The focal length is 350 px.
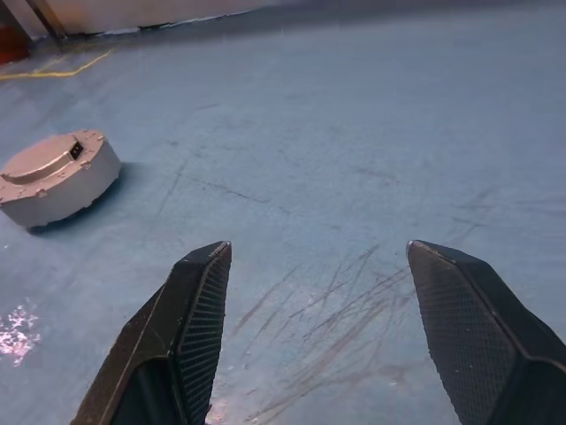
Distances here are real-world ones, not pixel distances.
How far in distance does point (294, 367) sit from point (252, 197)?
12.2 centimetres

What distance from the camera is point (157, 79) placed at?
486 millimetres

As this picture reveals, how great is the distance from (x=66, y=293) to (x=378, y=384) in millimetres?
195

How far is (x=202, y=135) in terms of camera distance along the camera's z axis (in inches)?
12.88

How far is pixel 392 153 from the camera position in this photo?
241 millimetres

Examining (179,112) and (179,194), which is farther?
(179,112)

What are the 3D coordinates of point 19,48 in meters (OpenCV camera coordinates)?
(-0.631, -0.401, 0.835)

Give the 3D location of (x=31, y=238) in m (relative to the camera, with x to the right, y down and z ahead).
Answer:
(-0.198, 0.020, 0.276)

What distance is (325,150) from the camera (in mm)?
262

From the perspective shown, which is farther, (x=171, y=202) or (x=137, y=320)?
(x=171, y=202)

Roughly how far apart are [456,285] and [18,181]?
11.81 inches

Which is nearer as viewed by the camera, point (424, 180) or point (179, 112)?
point (424, 180)

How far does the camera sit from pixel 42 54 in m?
0.836

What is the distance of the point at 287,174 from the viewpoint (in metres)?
0.252

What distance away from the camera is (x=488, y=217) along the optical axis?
18.5cm

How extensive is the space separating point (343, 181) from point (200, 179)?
4.46 inches

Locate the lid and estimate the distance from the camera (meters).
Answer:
(48, 158), 0.265 meters

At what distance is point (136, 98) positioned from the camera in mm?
450
